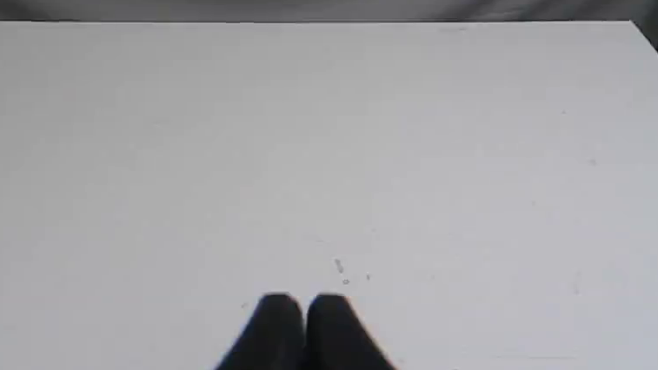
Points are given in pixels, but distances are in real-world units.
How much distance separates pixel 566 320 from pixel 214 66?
13.56 inches

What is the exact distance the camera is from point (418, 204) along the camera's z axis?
1.540 ft

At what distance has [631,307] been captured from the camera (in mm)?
401

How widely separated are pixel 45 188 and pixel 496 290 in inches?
10.77

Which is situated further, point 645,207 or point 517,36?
point 517,36

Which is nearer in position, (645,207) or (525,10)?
(645,207)

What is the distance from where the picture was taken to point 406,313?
39.5 centimetres

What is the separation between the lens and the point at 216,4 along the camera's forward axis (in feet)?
4.322

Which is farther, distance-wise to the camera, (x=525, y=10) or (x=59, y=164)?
(x=525, y=10)

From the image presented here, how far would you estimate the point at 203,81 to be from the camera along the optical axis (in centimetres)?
59.8

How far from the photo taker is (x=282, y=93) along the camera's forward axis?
0.583 metres

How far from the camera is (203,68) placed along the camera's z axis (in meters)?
0.615

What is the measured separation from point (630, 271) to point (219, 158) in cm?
25.2

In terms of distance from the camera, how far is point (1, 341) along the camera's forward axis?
377 millimetres

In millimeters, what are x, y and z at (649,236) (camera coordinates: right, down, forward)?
(177, 28, 447)

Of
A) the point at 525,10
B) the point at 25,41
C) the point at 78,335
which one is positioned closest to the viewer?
the point at 78,335

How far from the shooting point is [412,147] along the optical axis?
522 mm

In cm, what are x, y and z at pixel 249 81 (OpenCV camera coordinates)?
(-6.1, -7.9, 59.8)

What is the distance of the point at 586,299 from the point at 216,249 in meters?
0.194

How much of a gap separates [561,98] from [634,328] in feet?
0.751

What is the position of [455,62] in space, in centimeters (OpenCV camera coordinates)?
(10.0, -9.6, 62.4)

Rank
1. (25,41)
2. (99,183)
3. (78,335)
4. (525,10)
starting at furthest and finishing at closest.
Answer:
(525,10), (25,41), (99,183), (78,335)

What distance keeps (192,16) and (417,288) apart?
101.4cm
